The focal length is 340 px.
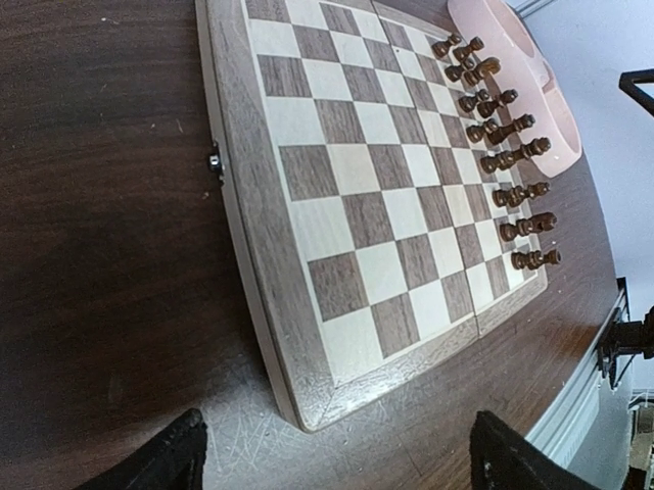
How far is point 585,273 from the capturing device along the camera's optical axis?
17.76 inches

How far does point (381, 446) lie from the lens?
0.198 m

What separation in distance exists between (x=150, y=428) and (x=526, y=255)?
292 mm

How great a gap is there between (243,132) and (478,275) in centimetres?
18.7

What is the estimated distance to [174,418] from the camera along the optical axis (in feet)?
0.461

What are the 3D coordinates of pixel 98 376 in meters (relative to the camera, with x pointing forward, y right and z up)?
(0.126, -0.109, -0.055)

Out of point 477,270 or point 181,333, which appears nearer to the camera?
point 181,333

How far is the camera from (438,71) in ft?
0.879

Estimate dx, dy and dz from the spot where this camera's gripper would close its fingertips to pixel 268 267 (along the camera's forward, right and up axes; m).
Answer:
(0.063, -0.032, 0.047)

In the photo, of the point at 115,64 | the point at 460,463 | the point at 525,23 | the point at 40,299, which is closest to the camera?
the point at 40,299

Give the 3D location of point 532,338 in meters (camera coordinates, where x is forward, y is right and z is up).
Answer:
(0.321, 0.211, -0.089)

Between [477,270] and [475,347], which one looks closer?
[477,270]

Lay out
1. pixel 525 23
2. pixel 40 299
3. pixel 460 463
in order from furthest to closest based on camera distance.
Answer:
1. pixel 525 23
2. pixel 460 463
3. pixel 40 299

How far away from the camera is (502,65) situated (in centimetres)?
37.5

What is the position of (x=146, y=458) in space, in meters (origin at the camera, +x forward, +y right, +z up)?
(0.063, -0.044, -0.048)

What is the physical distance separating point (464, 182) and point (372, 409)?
0.587 feet

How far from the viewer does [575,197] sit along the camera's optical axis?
484 mm

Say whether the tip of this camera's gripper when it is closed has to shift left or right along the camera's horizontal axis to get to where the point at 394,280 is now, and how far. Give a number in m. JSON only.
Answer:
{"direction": "right", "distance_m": 0.032}

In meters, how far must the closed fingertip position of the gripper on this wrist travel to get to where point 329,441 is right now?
0.104

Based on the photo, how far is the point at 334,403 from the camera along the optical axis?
0.161m

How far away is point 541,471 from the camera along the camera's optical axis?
5.7 centimetres

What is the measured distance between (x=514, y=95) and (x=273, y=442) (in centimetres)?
32.9

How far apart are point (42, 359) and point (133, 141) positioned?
0.117 metres

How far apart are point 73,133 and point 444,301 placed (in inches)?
9.39

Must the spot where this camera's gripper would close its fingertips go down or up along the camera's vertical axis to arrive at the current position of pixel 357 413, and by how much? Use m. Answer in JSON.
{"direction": "down", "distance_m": 0.043}

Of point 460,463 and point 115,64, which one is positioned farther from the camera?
point 460,463

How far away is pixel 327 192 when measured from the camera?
0.180 metres
